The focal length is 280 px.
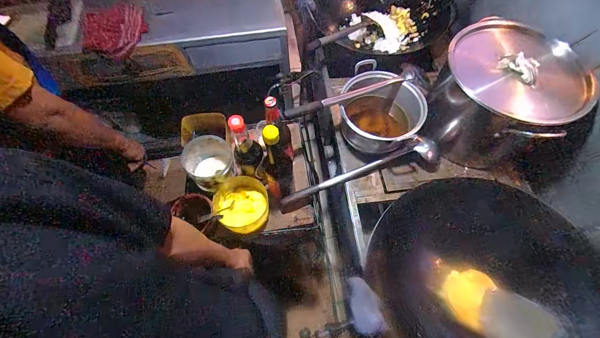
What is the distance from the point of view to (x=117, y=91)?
112.9 cm

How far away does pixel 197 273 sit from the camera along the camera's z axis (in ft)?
1.914

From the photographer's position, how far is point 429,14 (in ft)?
3.155

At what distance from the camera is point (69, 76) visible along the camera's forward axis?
1.019 meters

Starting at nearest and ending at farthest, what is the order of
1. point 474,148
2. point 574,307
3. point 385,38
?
point 574,307 → point 474,148 → point 385,38

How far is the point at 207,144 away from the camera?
29.39 inches

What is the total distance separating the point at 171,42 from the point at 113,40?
200 millimetres

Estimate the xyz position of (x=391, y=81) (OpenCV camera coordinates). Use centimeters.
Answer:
(24.4, -23.2, 73.7)

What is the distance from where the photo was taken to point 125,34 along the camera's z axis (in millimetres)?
995

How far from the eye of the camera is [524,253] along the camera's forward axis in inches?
24.09

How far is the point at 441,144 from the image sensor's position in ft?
2.543

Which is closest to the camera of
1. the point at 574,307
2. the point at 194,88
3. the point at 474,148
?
the point at 574,307

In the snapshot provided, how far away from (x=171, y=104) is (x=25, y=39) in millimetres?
496

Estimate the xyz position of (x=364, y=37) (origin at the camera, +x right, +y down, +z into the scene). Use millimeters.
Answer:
(239, -485, 1023)

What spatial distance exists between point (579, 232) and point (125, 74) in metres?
1.445

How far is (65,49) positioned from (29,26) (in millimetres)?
119

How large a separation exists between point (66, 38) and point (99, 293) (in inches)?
37.79

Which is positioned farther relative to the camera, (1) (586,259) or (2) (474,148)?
(2) (474,148)

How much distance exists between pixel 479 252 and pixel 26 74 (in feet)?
3.304

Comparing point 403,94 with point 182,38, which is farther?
point 182,38

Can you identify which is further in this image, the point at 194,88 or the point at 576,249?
the point at 194,88

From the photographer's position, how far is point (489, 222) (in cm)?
65.5

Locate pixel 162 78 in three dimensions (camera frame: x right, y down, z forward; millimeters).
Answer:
(-561, -370, 1132)
